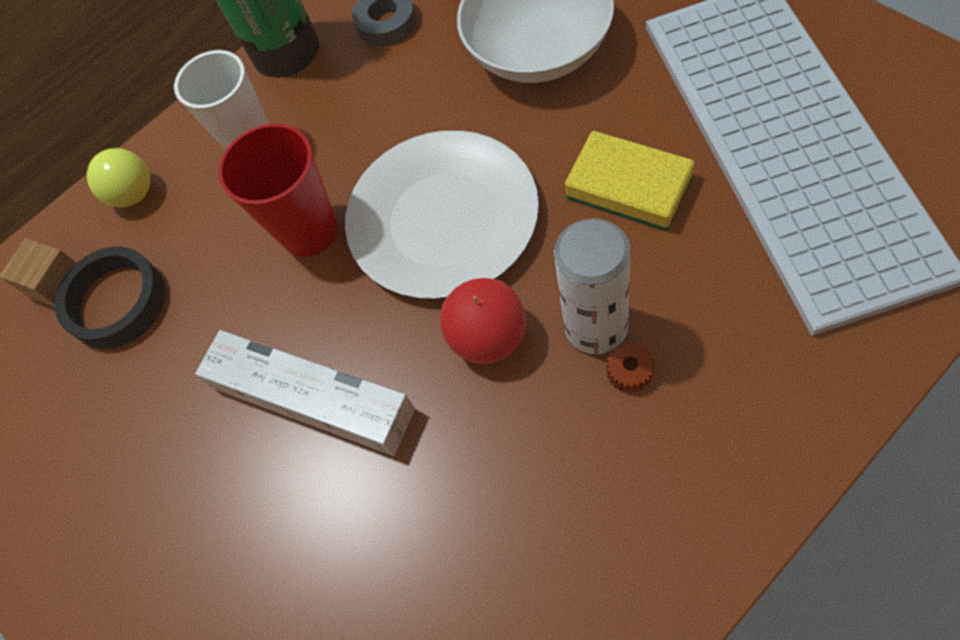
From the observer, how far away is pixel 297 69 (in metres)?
0.86

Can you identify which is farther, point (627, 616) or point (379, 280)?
point (379, 280)

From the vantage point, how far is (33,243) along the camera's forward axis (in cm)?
76.2

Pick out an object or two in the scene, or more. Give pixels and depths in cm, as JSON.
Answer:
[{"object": "cup", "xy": [270, 174], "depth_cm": 73.4}]

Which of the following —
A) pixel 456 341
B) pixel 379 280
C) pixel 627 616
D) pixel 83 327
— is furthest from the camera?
pixel 83 327

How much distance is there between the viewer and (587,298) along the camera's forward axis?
580 millimetres

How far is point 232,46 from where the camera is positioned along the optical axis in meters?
1.29

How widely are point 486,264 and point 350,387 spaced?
16.1 cm

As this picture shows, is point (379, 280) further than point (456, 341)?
Yes

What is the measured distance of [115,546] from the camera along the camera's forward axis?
0.67 metres

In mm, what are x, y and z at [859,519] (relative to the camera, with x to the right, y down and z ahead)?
(635, 334, 1361)

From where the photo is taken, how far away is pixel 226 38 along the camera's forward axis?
1.27 m

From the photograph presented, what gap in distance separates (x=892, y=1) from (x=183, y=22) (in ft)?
4.93

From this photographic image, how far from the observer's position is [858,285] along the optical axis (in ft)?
2.14

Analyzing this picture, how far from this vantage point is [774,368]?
2.128 feet

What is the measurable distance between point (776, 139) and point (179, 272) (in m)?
0.56

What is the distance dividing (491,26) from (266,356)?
40.8cm

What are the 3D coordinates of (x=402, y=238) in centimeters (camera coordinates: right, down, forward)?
(-7.1, -7.5, 74.9)
